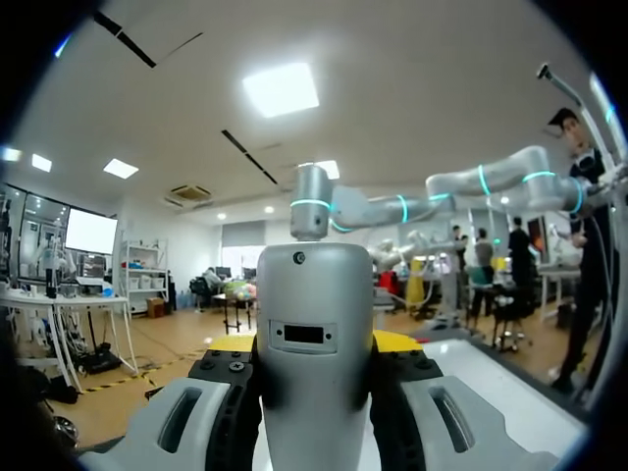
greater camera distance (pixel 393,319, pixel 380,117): pixel 393,319
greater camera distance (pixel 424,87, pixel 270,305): pixel 424,87
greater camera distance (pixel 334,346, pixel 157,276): pixel 157,276
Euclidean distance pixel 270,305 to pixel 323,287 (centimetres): 2
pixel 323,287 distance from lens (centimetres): 7
